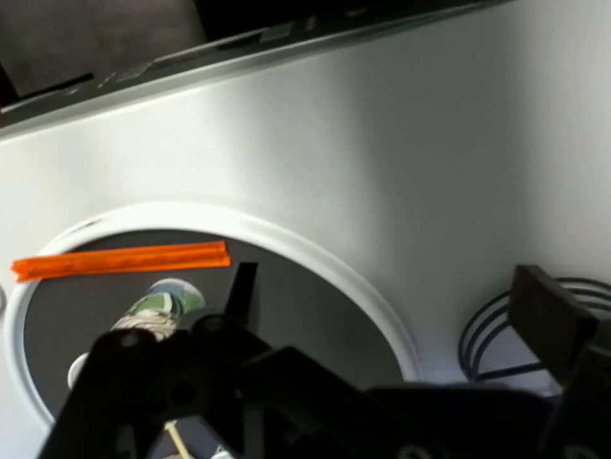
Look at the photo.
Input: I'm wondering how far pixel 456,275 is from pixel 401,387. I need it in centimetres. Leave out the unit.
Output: 33.6
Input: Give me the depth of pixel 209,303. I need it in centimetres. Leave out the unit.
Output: 44.4
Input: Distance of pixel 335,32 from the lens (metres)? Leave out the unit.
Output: 0.372
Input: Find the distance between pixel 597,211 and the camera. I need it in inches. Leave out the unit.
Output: 14.6
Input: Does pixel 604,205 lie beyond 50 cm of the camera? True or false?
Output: False
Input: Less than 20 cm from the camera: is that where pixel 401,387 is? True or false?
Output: True
